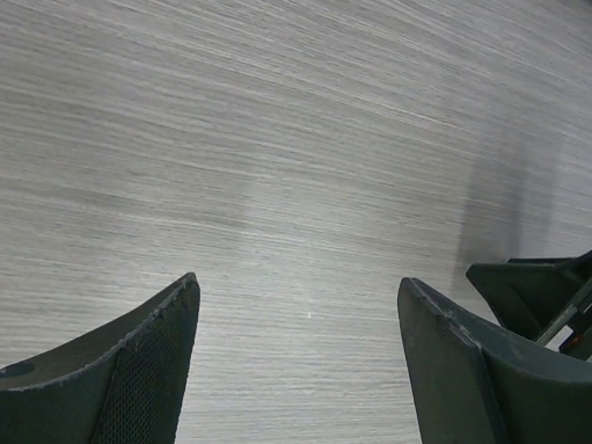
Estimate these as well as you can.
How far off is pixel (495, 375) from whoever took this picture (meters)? Pixel (495, 375) appears at a camera distance of 0.075 m.
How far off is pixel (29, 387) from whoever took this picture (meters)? Pixel (29, 387) appears at a camera distance of 0.063 m.
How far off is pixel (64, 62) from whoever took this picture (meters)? Pixel (64, 62) appears at a camera distance of 0.249 m.
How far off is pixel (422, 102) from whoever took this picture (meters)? Pixel (422, 102) appears at a camera distance of 0.334 m.
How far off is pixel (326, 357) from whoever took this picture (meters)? Pixel (326, 357) appears at a camera distance of 0.326 m.
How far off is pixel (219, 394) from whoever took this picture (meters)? Pixel (219, 394) appears at a camera distance of 0.300 m.
